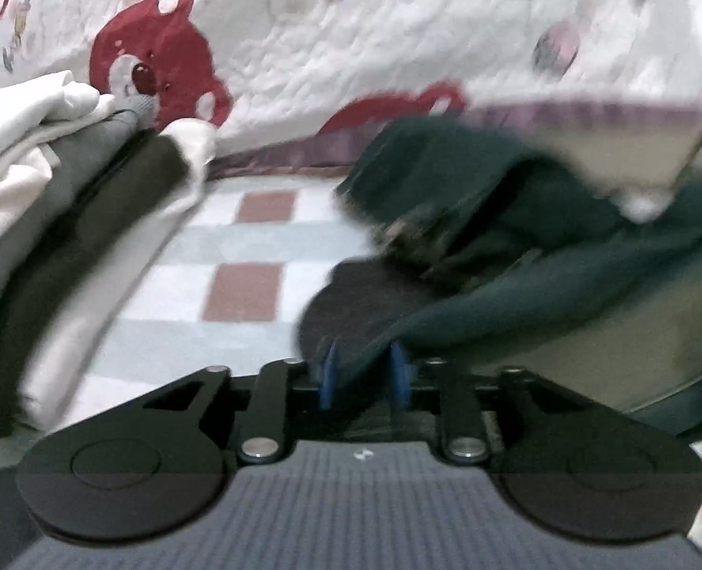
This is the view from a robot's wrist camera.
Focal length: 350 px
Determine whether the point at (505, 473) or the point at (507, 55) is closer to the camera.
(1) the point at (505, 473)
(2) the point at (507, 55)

(1)

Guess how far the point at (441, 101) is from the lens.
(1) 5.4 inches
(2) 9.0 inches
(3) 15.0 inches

(3)

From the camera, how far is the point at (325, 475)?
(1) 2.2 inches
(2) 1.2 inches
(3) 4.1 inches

(1)

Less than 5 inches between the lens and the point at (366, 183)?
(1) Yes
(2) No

(2)

